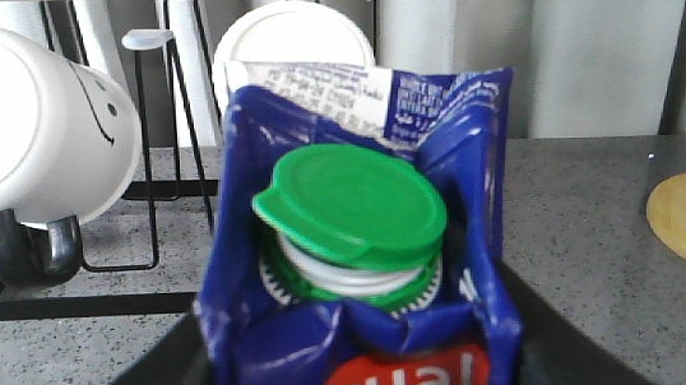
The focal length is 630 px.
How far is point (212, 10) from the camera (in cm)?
48.2
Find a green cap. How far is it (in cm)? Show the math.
Position in the image: (353, 205)
Edge pixels: (271, 184), (442, 231)
Size in pixels = √((442 - 271)² + (231 - 184)²) = 177 px
Physical size ≈ 2.8 cm
Depth = focal length × physical size / size in pixels = 630 × 2.8 / 177 = 10.0 cm
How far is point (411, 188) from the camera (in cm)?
10.9
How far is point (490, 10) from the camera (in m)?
0.51
